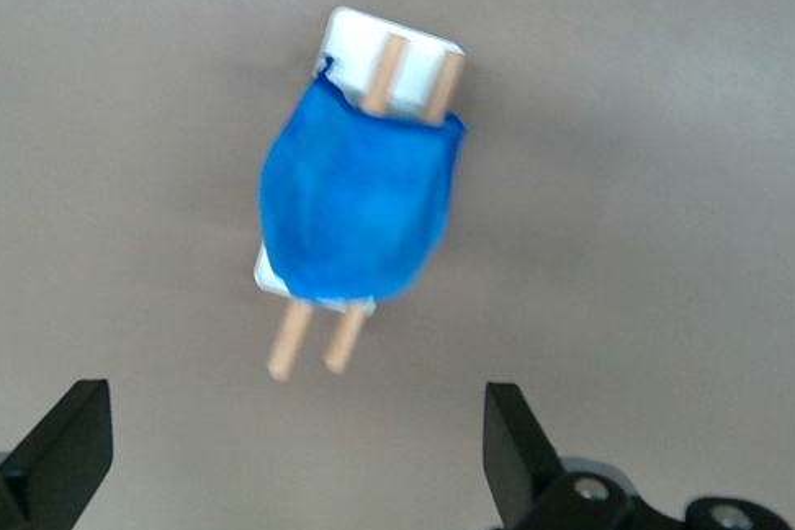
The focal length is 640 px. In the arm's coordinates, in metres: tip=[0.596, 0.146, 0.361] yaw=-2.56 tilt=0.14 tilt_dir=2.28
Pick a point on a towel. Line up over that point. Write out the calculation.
Towel: at (355, 200)
Going straight down, the gripper lands at: (314, 186)
Gap right in the image ≈ 0.026 m
Gap up in the image ≈ -0.005 m
Image right, in the arm's axes = (cos(yaw), sin(yaw)) = (cos(-2.56), sin(-2.56)) = (-0.836, -0.549)
Image up, in the arm's axes = (-sin(yaw), cos(yaw)) = (0.549, -0.836)
Move = gap right · image right + gap up · image up = 0.026 · (-0.836, -0.549) + (-0.005) · (0.549, -0.836) = (-0.024, -0.010) m
Target = tip + move = (0.596, 0.146) + (-0.024, -0.010) = (0.572, 0.136) m
Distance to move = √((-0.024)² + (-0.010)²) = 0.026 m
Already lined up (within 0.02 m)? 0.026 ≥ 0.02, so no
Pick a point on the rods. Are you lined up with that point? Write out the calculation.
Rods: at (290, 342)
Going straight down, the gripper lands at: (314, 186)
Gap right in the image ≈ -0.019 m
Gap up in the image ≈ -0.105 m
Image right, in the arm's axes = (cos(yaw), sin(yaw)) = (cos(-2.56), sin(-2.56)) = (-0.836, -0.549)
Image up, in the arm's axes = (-sin(yaw), cos(yaw)) = (0.549, -0.836)
Move = gap right · image right + gap up · image up = -0.019 · (-0.836, -0.549) + (-0.105) · (0.549, -0.836) = (-0.042, 0.098) m
Target = tip + move = (0.596, 0.146) + (-0.042, 0.098) = (0.554, 0.244) m
Distance to move = √((-0.042)² + 0.098²) = 0.107 m
Lined up (within 0.02 m)? 0.107 ≥ 0.02, so no
